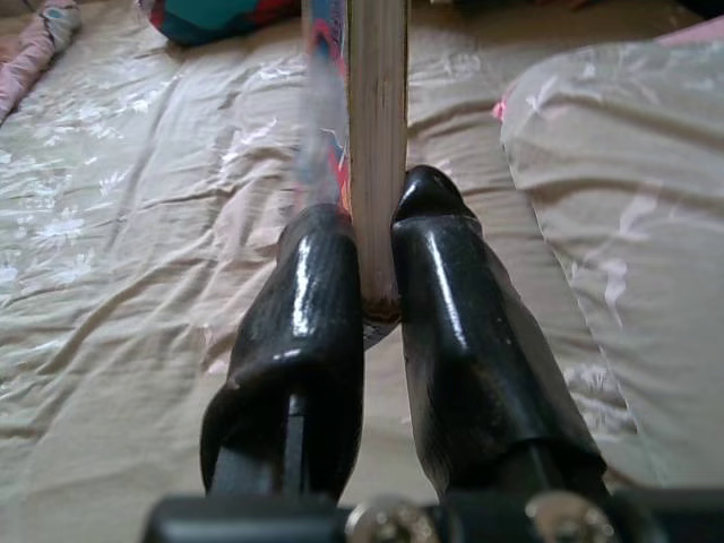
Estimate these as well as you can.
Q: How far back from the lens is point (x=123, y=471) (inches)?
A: Its depth is about 16.2 in.
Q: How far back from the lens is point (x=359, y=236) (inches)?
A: Its depth is about 3.2 in.
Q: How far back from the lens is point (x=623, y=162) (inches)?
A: Its depth is about 16.0 in.
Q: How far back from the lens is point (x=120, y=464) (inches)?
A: Its depth is about 16.4 in.
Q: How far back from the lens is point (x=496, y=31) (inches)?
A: Its depth is about 31.4 in.
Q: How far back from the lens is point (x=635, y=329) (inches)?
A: Its depth is about 13.3 in.
